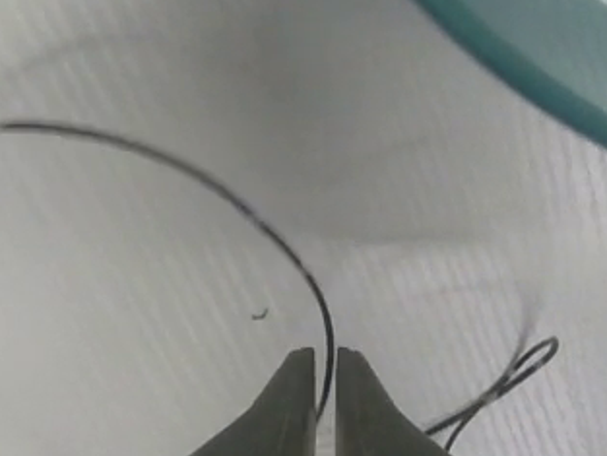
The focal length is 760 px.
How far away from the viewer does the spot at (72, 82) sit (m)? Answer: 0.177 m
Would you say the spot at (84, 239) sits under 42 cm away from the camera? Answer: yep
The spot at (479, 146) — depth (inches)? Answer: 6.7 in
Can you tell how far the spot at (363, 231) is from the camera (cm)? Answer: 18.1 cm
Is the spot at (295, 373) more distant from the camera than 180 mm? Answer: nope
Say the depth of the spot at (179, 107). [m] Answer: 0.176 m
